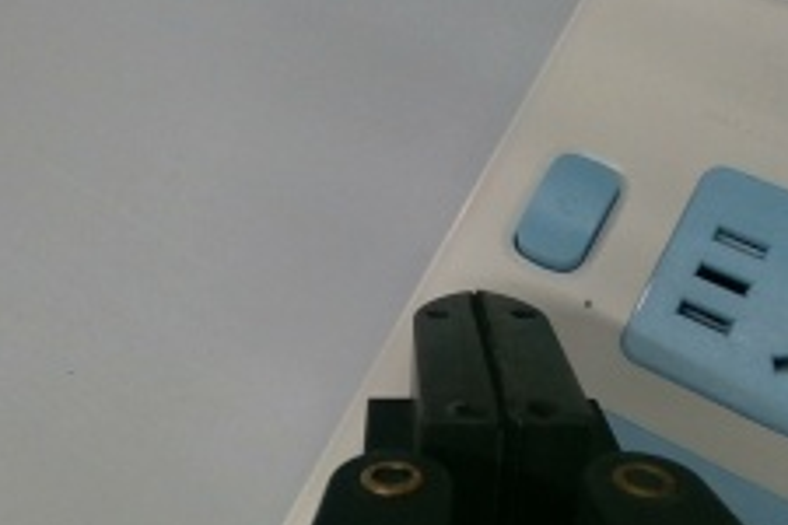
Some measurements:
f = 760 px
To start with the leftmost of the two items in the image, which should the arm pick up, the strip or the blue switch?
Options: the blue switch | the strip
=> the blue switch
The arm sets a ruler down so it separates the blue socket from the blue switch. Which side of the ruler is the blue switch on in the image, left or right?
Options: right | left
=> left
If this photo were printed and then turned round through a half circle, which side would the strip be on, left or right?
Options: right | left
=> left
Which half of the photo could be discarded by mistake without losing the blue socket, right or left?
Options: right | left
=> left
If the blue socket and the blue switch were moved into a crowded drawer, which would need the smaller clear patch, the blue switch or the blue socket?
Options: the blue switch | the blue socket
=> the blue switch
